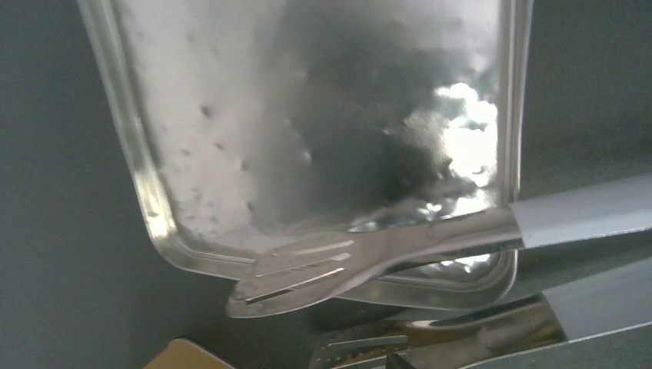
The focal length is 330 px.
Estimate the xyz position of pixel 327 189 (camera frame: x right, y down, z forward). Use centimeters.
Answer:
(0.3, 0.2, 14.8)

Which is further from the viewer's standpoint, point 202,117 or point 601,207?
point 202,117

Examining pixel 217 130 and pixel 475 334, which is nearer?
pixel 475 334

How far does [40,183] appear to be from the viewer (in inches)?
9.59

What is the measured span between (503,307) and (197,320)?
0.583ft

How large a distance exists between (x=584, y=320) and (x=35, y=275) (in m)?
0.377

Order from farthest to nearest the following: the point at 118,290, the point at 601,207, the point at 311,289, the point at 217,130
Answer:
1. the point at 118,290
2. the point at 217,130
3. the point at 311,289
4. the point at 601,207

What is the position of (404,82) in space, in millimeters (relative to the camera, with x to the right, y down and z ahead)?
(31, -38, 124)

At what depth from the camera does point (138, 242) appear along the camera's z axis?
21.7cm

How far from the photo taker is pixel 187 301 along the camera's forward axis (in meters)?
0.213

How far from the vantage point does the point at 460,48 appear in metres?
0.114

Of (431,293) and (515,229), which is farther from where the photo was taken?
(431,293)

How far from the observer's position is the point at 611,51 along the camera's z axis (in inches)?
3.99

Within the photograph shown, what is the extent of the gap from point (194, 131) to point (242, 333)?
122 millimetres

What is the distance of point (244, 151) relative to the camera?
160mm

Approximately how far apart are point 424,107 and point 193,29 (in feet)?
0.368

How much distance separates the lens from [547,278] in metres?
0.125

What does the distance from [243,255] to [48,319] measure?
0.803ft

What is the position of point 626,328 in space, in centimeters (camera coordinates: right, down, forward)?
(9.8, 4.6, 10.7)

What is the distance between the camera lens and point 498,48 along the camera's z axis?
111 millimetres

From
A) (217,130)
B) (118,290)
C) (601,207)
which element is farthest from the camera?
(118,290)

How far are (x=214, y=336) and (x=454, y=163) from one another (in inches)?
7.08

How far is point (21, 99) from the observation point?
0.742ft
